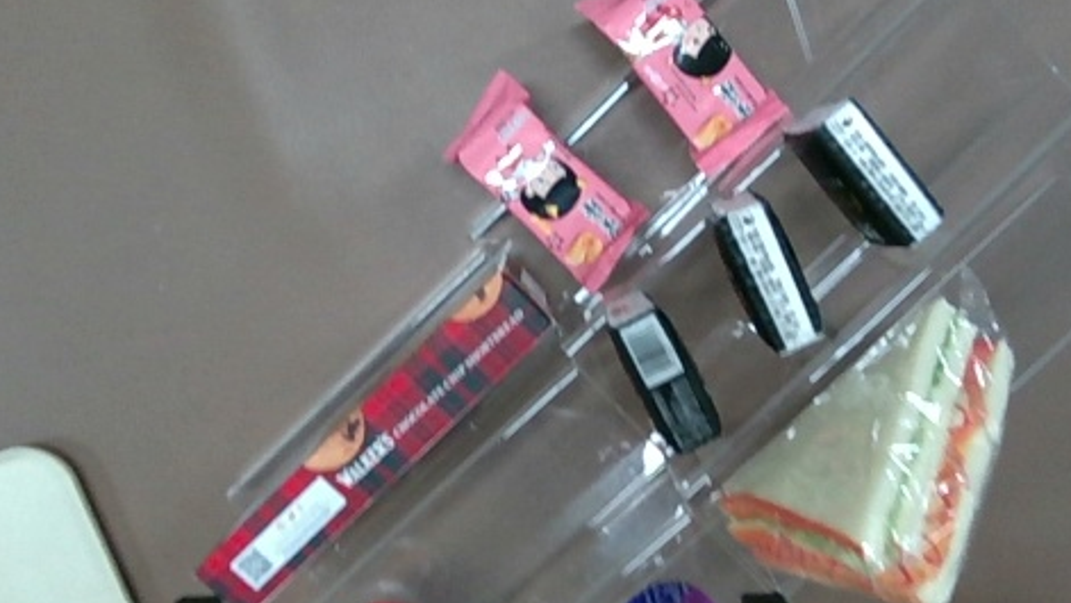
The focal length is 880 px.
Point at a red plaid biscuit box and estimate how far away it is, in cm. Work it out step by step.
Pixel: (469, 356)
Edges: (351, 415), (407, 472)
Apparent size = √((407 − 351)² + (472 − 415)²) = 80 px
Real size ≈ 4.2 cm
Depth = focal length × real size ÷ apparent size = 880 × 4.2 ÷ 80 = 46.2 cm
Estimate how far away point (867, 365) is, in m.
0.40
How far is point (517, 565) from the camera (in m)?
0.58
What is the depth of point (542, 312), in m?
0.45
